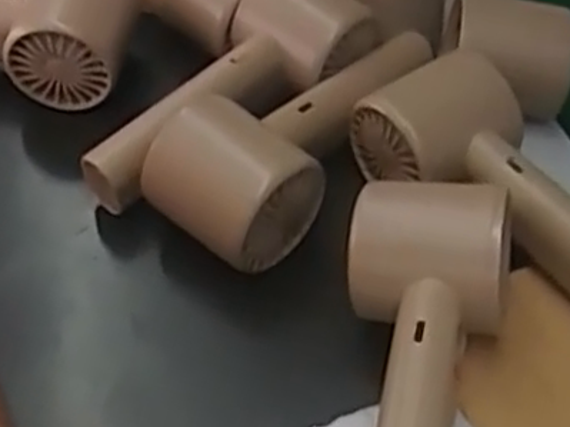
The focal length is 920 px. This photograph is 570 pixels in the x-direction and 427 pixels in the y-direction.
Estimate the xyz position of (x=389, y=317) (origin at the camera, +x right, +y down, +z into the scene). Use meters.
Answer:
(0.040, 0.039, 0.355)

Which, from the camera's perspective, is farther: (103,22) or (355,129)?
(103,22)

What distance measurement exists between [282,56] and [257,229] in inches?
4.31

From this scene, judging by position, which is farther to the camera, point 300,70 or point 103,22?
point 103,22

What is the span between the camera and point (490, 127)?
1.261 ft

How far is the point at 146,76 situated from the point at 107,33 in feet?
0.12

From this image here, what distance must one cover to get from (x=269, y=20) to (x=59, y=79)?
0.347ft

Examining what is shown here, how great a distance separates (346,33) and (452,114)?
0.243ft

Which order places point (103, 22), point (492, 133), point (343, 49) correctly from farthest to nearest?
point (103, 22) > point (343, 49) > point (492, 133)

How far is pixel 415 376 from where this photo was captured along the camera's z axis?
31.4 cm

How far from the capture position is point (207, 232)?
0.38 meters

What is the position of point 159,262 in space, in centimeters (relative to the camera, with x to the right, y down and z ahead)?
(-5.7, 2.1, 41.8)

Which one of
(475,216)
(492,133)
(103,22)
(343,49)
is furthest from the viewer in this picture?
(103,22)

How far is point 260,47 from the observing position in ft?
1.42

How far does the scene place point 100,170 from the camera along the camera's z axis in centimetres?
39.1

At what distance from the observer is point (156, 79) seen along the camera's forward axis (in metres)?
0.49

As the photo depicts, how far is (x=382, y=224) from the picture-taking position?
0.35m

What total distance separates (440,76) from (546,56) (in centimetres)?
6.8

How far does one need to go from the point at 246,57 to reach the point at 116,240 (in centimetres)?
10.3

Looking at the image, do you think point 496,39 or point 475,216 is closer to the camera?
point 475,216

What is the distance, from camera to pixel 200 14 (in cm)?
46.1

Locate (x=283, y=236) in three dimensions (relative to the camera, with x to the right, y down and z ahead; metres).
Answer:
(-0.001, 0.009, 0.385)

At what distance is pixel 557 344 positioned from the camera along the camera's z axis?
0.37 meters
